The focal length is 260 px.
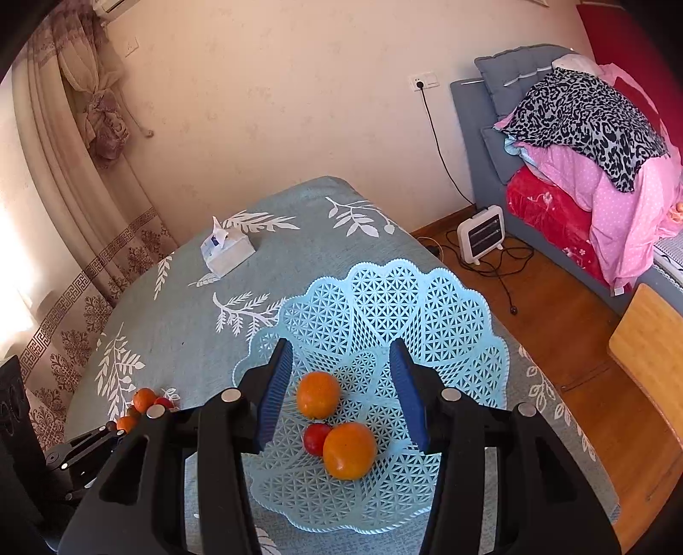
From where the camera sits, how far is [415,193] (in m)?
1.400

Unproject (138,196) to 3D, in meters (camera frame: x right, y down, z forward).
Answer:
(-0.980, -0.410, 0.962)

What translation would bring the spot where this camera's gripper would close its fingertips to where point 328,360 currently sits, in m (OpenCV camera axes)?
(-0.011, 0.040, 0.117)

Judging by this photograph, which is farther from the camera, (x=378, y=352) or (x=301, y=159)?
(x=301, y=159)

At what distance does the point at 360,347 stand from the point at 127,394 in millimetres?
416

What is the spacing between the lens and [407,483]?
0.409 feet

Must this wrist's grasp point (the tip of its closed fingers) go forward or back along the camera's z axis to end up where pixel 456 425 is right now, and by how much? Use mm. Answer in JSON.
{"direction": "back", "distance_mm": 69}

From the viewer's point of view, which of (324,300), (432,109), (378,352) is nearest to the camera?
(378,352)

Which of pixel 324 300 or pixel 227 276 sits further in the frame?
pixel 227 276

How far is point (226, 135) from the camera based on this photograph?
3.318ft

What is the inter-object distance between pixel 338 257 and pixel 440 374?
0.229m

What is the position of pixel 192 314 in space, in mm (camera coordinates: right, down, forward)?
(-259, 61, 414)

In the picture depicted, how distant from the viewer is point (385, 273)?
23.2 cm

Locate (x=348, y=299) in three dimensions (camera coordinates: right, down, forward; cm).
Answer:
(1.0, 1.8, 25.2)

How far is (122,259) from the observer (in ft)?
2.490

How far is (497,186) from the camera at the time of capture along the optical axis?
3.975 feet

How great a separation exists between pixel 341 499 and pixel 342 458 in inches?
1.25

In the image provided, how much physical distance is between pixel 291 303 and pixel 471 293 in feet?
0.535

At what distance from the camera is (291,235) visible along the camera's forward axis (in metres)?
0.483

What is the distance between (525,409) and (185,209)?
1.414 m

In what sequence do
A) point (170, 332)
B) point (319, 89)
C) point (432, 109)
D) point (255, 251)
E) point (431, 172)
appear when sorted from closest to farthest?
point (170, 332), point (255, 251), point (319, 89), point (432, 109), point (431, 172)

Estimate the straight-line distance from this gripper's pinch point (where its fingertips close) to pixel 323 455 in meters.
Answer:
0.088

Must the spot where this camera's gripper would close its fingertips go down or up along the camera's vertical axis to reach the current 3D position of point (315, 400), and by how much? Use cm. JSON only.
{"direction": "down", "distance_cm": 5.9}

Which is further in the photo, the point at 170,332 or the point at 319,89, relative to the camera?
the point at 319,89

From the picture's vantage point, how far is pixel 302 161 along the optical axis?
1.171 m

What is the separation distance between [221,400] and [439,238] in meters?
1.616

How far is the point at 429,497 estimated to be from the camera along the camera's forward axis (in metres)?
0.100
